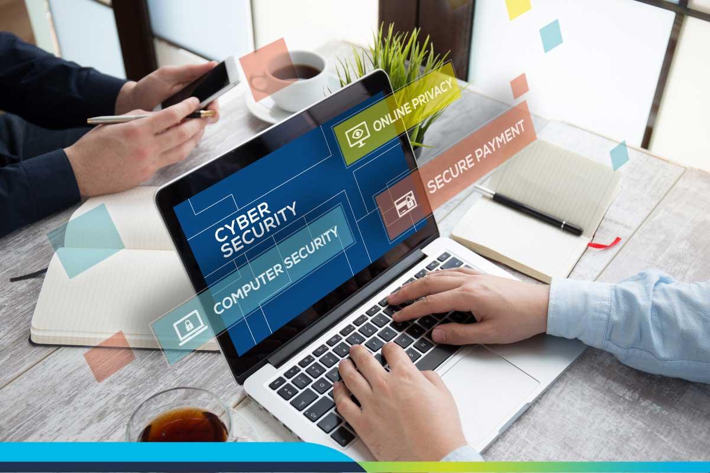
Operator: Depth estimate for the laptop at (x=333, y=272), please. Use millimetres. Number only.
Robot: 1056
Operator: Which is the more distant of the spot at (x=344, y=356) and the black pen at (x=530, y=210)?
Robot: black pen at (x=530, y=210)
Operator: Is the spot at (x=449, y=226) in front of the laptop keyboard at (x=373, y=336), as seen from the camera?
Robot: no
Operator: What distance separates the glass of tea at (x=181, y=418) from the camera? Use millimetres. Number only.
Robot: 904
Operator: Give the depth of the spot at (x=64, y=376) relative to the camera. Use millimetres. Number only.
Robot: 1015
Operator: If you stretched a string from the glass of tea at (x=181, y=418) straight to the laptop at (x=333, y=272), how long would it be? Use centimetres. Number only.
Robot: 23.3
